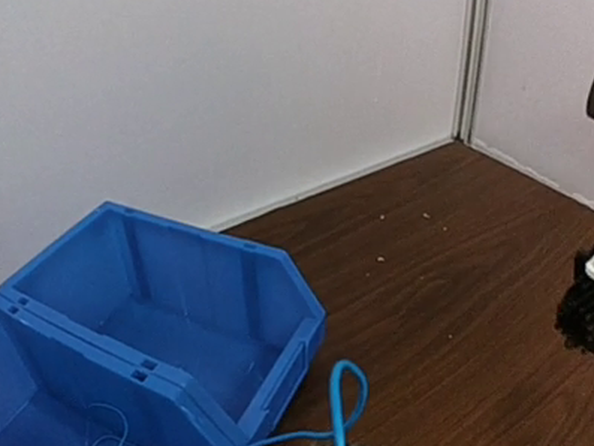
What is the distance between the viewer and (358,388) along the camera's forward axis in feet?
1.37

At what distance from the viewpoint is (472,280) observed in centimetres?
53.9

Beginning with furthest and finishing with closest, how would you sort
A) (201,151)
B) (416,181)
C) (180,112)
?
(416,181), (201,151), (180,112)

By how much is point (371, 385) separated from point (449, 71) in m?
0.57

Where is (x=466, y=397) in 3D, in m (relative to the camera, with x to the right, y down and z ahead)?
(0.148, 0.156, 0.411)

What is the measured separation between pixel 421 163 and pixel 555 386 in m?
0.44

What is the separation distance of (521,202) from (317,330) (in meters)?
0.40

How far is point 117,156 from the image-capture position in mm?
545

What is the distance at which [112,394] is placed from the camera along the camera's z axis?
0.34 metres

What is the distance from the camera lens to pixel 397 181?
2.372 feet

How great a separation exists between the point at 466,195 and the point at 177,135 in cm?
40.3

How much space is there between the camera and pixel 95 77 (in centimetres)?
48.9

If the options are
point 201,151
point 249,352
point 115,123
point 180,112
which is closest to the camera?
point 249,352

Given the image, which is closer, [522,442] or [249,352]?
[522,442]

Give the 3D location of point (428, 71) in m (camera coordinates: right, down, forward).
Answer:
(0.211, -0.245, 0.767)

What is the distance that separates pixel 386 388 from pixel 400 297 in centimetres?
12.3

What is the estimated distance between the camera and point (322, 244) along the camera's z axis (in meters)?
0.60

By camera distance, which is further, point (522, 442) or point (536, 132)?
point (536, 132)

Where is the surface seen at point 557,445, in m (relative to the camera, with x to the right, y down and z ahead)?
(0.216, 0.190, 0.357)

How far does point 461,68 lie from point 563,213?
320 mm

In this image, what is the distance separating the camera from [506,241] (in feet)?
1.95

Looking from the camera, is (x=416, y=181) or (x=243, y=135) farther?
(x=416, y=181)

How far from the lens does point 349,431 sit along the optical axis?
0.39 m
